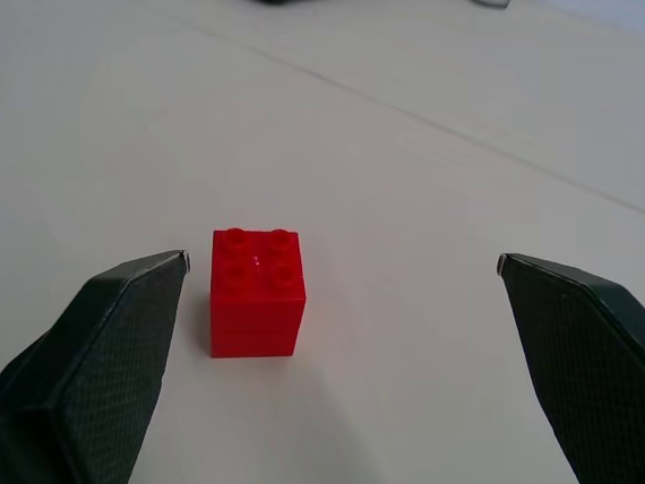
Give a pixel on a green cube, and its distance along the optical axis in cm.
not in view
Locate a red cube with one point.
(257, 293)
